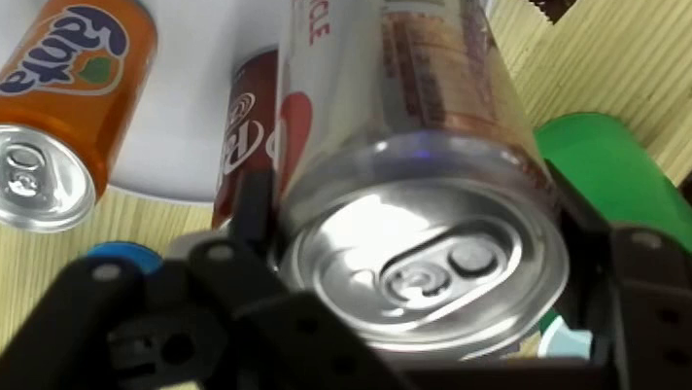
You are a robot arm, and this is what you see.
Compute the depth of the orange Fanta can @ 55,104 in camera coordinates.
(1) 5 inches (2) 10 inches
2

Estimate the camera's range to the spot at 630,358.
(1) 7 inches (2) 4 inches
2

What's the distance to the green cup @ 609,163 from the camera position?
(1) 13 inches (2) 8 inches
1

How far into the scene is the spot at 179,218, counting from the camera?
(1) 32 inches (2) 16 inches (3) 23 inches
2

